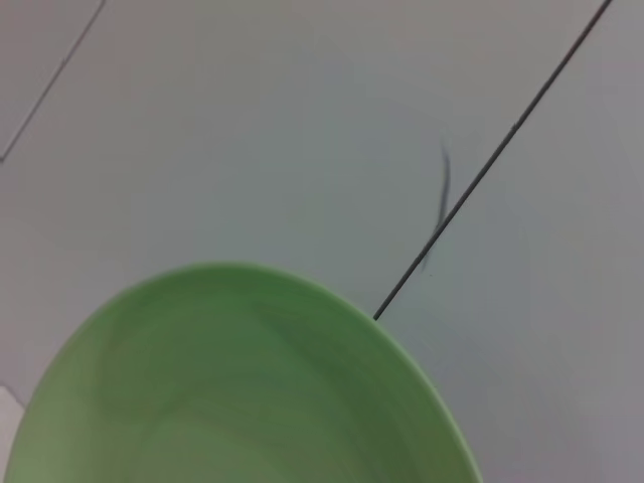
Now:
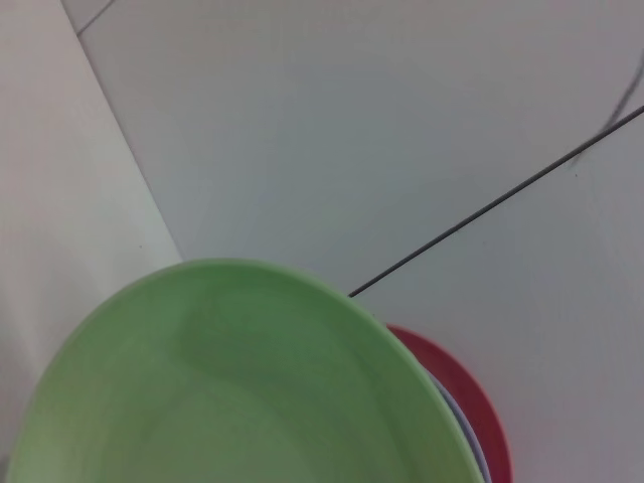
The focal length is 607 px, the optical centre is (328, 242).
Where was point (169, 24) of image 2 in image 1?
[10, 249]
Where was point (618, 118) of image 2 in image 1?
[444, 216]
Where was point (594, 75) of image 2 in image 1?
[411, 187]
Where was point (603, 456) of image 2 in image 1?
out of view
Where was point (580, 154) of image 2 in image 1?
[425, 257]
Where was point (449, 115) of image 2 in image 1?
[303, 255]
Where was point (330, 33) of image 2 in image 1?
[171, 213]
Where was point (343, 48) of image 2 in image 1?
[188, 223]
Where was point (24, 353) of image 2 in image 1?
out of view
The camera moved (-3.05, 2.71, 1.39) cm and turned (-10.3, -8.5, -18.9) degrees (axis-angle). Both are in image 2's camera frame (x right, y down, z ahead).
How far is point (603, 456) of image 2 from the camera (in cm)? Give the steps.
Same point in image 1: out of view, so can't triangulate
Depth ~ 41.6 cm
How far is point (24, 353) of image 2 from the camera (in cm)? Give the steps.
Same point in image 1: out of view, so can't triangulate
Depth ~ 42.3 cm
